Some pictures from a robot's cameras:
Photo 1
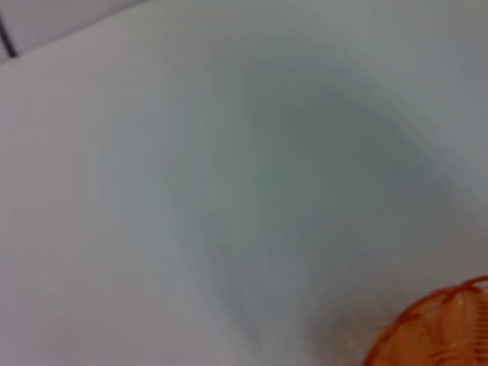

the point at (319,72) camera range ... 0.333 meters
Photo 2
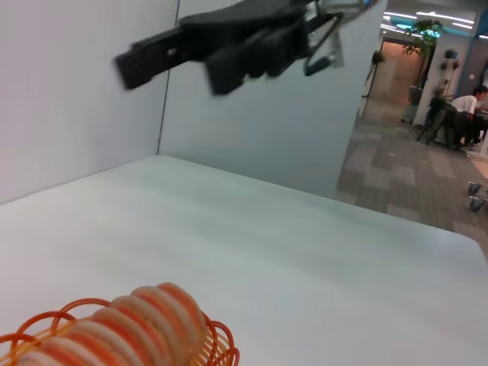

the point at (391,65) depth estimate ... 5.005 meters
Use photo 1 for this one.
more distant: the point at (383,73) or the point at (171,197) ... The point at (383,73)
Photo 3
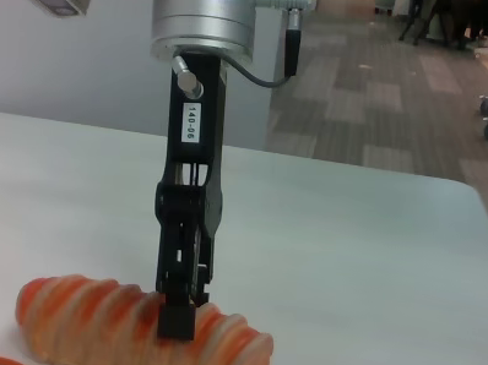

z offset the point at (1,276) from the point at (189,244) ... 0.140 meters
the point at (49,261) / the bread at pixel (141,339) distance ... 0.160 meters
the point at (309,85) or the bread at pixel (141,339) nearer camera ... The bread at pixel (141,339)
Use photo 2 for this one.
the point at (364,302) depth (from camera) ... 0.480 meters
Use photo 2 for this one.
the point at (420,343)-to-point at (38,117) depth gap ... 0.137 meters
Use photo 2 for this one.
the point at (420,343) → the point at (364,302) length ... 0.068 meters
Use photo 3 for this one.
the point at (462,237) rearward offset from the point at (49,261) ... 0.122 meters
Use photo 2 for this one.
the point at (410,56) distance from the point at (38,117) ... 5.030 meters
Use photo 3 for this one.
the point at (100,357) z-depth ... 0.382 meters
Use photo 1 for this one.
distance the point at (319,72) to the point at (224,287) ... 0.169 meters
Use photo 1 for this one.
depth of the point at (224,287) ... 0.258 meters
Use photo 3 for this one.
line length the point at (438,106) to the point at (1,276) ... 3.502 meters
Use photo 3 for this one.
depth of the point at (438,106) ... 3.771 meters
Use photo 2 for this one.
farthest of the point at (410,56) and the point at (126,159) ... The point at (410,56)
